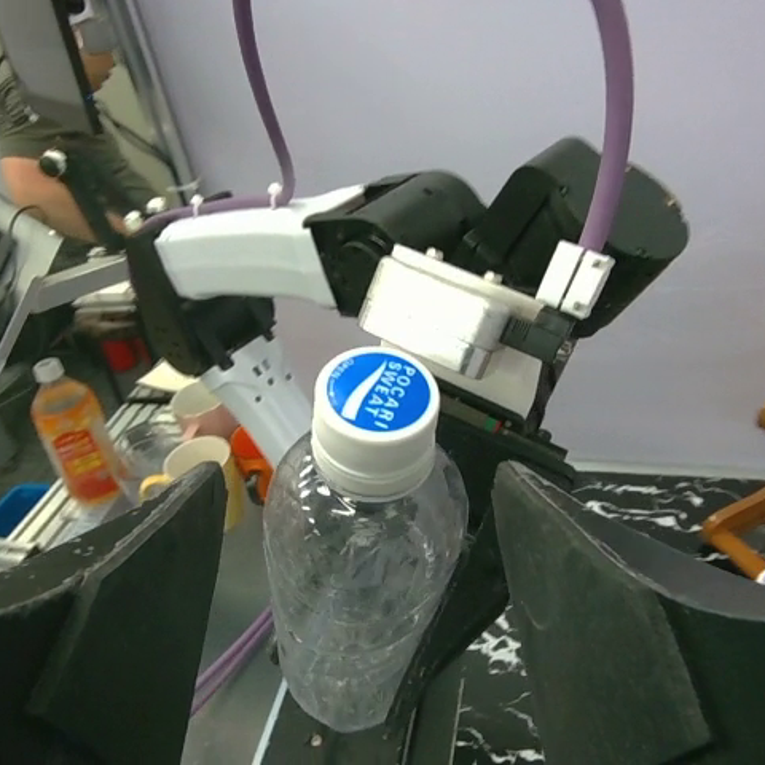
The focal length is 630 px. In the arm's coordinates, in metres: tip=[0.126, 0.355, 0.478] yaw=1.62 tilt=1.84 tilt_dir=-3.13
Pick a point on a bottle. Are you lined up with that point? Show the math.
Bottle: pixel (367, 506)
Spot straight below the gripper: (354, 470)
Error right in the picture ≈ 0.002 m
Error up in the picture ≈ -0.002 m
Picture right, in the arm's axes = (cos(yaw), sin(yaw)) = (cos(1.62), sin(1.62)) = (-0.049, 0.999)
Picture up, in the arm's axes = (-sin(yaw), cos(yaw)) = (-0.999, -0.049)
Move = error right × picture right + error up × picture up = 0.002 × (-0.049, 0.999) + (-0.002) × (-0.999, -0.049) = (0.002, 0.002) m
Target = tip + move = (0.126, 0.355) + (0.002, 0.002) = (0.128, 0.357) m
Length of the move = √(0.002² + 0.002²) = 0.003 m
Lined up (within 0.02 m)? 0.003 < 0.02, so yes
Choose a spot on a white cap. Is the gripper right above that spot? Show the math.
White cap: pixel (375, 397)
Spot straight below the gripper: (354, 470)
Error right in the picture ≈ 0.007 m
Error up in the picture ≈ 0.004 m
Picture right, in the arm's axes = (cos(yaw), sin(yaw)) = (cos(1.62), sin(1.62)) = (-0.049, 0.999)
Picture up, in the arm's axes = (-sin(yaw), cos(yaw)) = (-0.999, -0.049)
Move = error right × picture right + error up × picture up = 0.007 × (-0.049, 0.999) + 0.004 × (-0.999, -0.049) = (-0.004, 0.007) m
Target = tip + move = (0.126, 0.355) + (-0.004, 0.007) = (0.122, 0.362) m
Length of the move = √((-0.004)² + 0.007²) = 0.008 m
Lined up (within 0.02 m)? 0.008 < 0.02, so yes
